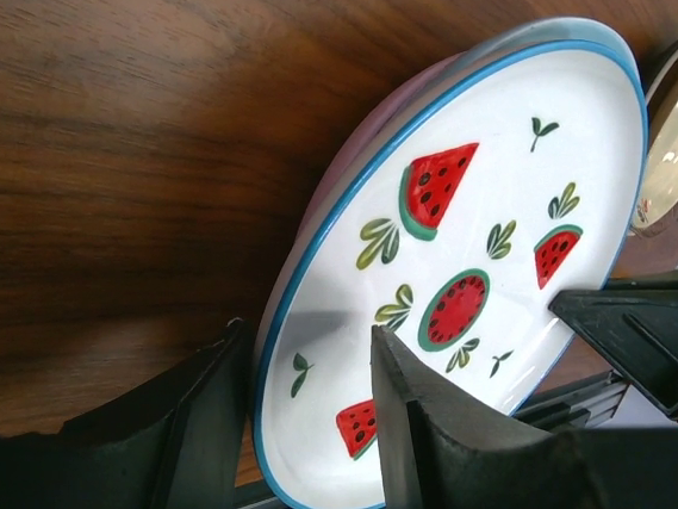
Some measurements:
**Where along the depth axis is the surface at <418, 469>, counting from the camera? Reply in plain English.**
The estimated depth of the surface at <418, 469> from the camera is 0.066 m.

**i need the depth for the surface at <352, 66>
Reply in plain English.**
The distance from the camera to the surface at <352, 66> is 0.168 m.

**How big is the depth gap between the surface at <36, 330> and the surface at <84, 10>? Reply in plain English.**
The range offset of the surface at <36, 330> beyond the surface at <84, 10> is 0.021 m.

